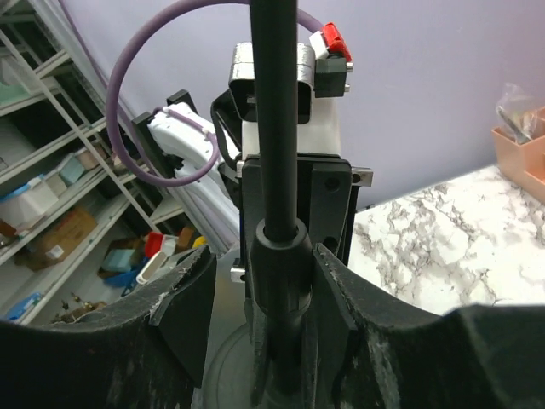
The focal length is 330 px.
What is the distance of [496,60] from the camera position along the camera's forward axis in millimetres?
591

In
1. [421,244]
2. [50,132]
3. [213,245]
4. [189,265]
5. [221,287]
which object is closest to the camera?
[189,265]

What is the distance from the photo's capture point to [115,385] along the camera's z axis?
0.061 m

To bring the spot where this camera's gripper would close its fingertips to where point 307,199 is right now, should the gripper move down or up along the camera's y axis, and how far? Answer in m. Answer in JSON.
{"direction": "up", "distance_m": 0.023}

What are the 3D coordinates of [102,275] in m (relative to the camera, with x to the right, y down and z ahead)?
(-1.330, 0.529, 2.554)

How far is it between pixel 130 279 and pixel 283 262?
266.5 centimetres

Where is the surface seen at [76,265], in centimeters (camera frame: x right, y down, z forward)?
(-122.2, 35.9, 203.1)

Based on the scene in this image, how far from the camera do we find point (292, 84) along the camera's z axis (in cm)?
8.9

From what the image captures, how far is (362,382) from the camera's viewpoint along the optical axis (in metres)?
0.064

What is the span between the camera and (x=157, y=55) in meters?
0.627

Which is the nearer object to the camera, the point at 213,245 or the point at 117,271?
the point at 213,245

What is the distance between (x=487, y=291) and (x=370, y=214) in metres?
0.288

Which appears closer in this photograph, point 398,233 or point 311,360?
point 311,360

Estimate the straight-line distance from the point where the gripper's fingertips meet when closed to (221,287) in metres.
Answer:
0.620

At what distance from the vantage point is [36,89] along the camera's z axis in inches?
78.77

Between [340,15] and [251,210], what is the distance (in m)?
0.534

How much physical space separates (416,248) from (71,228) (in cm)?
227.0

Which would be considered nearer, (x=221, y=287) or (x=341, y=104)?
(x=341, y=104)

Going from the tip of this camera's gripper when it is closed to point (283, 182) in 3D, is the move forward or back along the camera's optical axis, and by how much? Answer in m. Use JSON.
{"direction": "back", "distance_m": 0.044}

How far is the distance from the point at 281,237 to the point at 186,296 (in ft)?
0.117

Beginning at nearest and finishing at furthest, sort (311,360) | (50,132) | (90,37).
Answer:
1. (311,360)
2. (90,37)
3. (50,132)

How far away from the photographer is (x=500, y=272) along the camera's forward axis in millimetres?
453

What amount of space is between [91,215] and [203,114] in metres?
2.214

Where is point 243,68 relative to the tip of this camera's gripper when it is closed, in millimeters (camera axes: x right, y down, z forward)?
(-9, -86, 11)

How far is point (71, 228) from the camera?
2.190 m

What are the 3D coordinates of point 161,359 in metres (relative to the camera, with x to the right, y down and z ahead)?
(-0.027, 0.036, 0.079)

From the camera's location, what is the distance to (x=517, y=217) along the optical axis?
0.513 m
